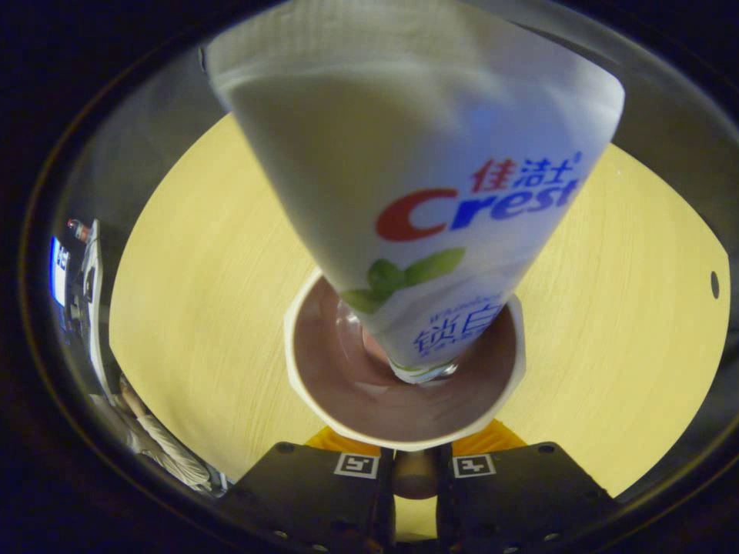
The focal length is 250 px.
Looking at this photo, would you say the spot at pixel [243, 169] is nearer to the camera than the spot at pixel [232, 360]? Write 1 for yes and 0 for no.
0

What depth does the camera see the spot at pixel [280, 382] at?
about 19.4cm

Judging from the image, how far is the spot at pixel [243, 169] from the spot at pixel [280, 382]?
about 28.1cm

